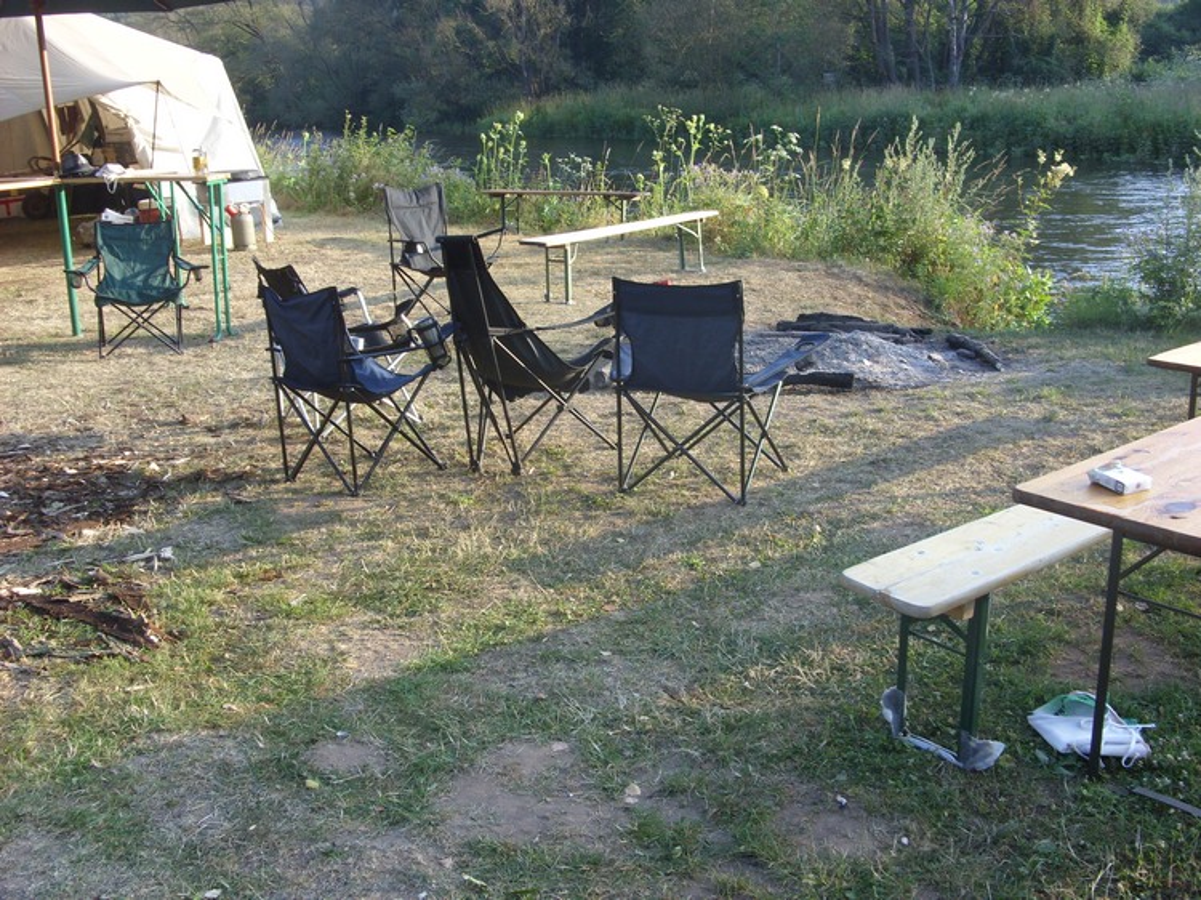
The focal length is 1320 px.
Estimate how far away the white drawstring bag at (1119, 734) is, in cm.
356.1
